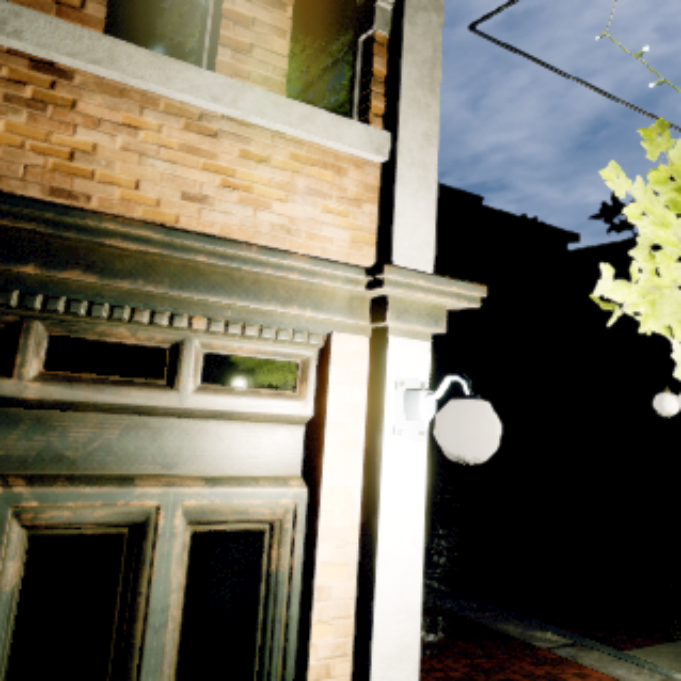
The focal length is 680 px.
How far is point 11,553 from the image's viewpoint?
293 cm

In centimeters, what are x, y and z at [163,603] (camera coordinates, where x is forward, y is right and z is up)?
(324, -80, -115)

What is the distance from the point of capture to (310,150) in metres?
3.61

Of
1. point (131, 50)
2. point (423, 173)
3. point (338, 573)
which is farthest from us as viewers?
point (423, 173)

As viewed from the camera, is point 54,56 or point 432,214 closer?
point 54,56

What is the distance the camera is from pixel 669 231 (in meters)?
2.65

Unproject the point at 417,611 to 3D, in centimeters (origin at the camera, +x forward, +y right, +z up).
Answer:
(369, 38, -134)

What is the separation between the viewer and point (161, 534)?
3237mm

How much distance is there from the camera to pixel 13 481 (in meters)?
2.92

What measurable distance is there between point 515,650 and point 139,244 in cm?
790

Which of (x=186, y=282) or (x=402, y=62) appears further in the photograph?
(x=402, y=62)

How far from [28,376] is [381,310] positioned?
68.0 inches

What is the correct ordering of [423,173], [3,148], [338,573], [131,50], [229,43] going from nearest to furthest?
[3,148]
[131,50]
[229,43]
[338,573]
[423,173]

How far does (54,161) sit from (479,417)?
7.26 ft

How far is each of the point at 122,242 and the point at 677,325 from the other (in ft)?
7.57

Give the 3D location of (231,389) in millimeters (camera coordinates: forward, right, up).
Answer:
(3493, -552, -225)

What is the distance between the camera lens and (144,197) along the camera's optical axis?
10.1 feet

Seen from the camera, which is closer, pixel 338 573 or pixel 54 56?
pixel 54 56

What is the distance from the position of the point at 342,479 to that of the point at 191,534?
795 mm

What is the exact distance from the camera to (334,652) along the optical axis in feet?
11.8

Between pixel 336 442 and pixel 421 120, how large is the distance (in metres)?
1.88

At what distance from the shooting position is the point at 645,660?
883cm

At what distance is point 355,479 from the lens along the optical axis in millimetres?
3698
